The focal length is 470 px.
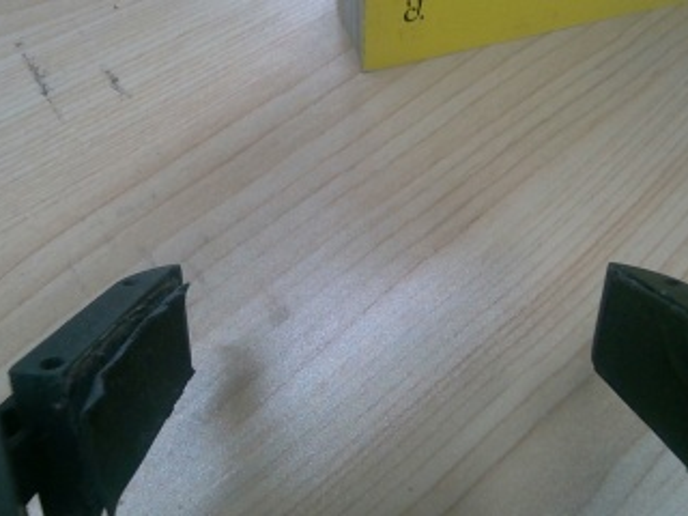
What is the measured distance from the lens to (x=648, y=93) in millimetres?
156

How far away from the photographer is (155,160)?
146 millimetres

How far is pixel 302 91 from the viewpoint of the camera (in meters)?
0.16

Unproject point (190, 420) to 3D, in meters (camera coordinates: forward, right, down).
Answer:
(0.117, -0.039, 0.041)

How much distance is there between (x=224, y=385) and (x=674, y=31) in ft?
0.64

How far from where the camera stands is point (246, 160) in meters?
0.15

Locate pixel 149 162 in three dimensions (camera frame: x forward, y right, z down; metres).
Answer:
(0.145, -0.061, -0.030)

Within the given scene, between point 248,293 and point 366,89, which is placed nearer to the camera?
point 248,293

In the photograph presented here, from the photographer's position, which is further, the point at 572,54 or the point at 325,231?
the point at 572,54

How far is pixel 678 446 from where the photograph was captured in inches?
2.84

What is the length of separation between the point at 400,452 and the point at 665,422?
0.06m

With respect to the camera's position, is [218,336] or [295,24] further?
[295,24]

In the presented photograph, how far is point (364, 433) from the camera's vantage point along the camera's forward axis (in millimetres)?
116

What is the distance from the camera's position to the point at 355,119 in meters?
0.15

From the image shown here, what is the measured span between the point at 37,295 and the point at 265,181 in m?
0.07

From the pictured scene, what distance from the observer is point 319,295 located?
129 mm

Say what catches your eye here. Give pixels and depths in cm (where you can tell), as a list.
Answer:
- yellow book [484,22]
- tabletop [368,216]: 13.8 cm

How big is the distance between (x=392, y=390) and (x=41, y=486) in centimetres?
8.0
